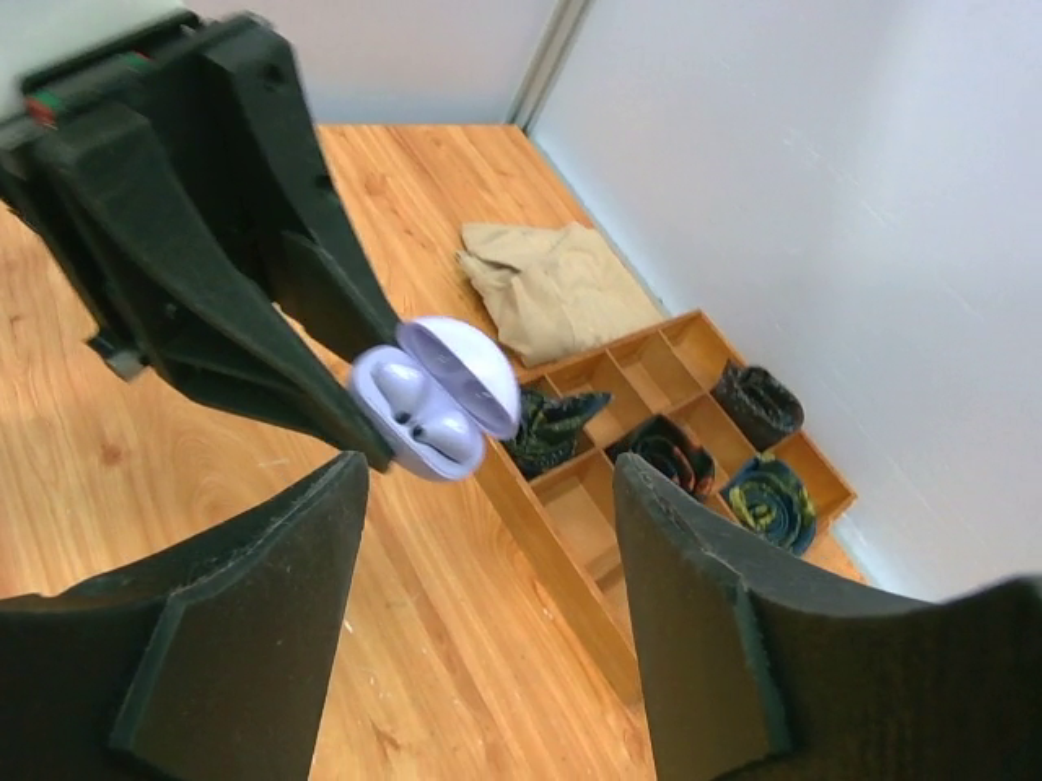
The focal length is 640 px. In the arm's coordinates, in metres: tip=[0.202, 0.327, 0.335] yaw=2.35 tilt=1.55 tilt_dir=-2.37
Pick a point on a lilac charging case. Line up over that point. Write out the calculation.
Lilac charging case: pixel (472, 389)
Spot straight below the gripper: (288, 731)
Gap right in the image ≈ 0.003 m
Gap up in the image ≈ 0.042 m
Image right, in the arm's axes = (cos(yaw), sin(yaw)) = (cos(2.35), sin(2.35)) = (-0.703, 0.711)
Image up, in the arm's axes = (-sin(yaw), cos(yaw)) = (-0.711, -0.703)
Move = gap right · image right + gap up · image up = 0.003 · (-0.703, 0.711) + 0.042 · (-0.711, -0.703) = (-0.032, -0.027) m
Goal = tip + move = (0.202, 0.327) + (-0.032, -0.027) = (0.170, 0.300) m
Length of the move = √((-0.032)² + (-0.027)²) = 0.042 m
Lined up before the move (within 0.02 m)? 0.042 ≥ 0.02, so no
